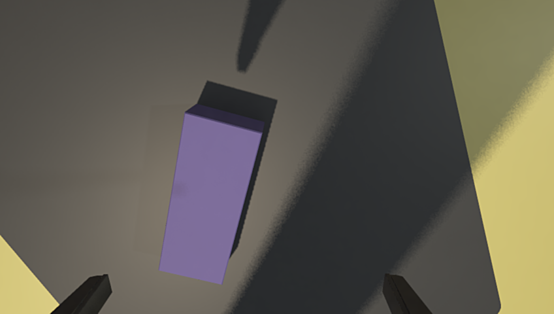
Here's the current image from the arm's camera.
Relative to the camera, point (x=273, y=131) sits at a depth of 0.184 m.
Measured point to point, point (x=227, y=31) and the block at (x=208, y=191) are 0.088 m apart.
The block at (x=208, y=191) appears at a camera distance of 0.172 m.
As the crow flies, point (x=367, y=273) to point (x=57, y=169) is 0.218 m.
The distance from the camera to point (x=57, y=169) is 0.195 m.
